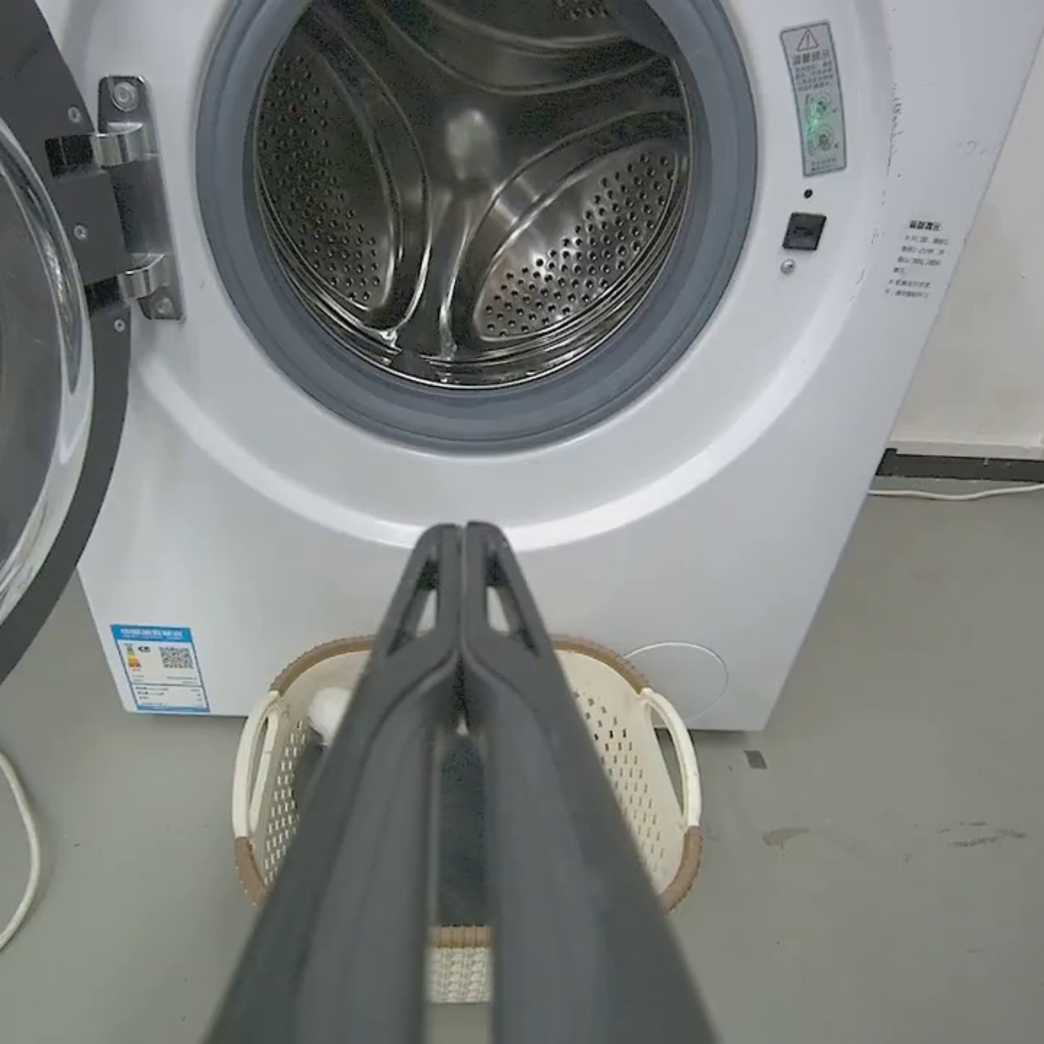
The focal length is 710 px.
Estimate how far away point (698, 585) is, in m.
0.56
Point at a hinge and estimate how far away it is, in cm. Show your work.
Position in the image: (128, 157)
Edge pixels: (112, 77), (156, 320)
Size in the image = √((156 − 112)² + (320 − 77)²) = 247 px
Real size ≈ 13.9 cm
Depth = focal length × real size ÷ size in the image = 710 × 13.9 ÷ 247 = 40.0 cm
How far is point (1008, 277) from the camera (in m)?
0.96
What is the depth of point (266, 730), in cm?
51.8
